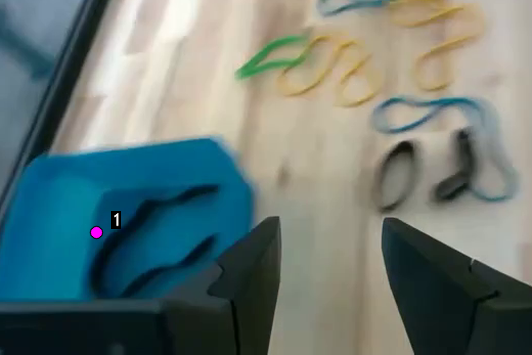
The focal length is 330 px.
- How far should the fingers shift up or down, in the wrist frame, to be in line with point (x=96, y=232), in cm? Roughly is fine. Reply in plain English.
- Moving 10 cm down aligns it.
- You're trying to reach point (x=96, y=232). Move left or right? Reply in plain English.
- I'm going with left.
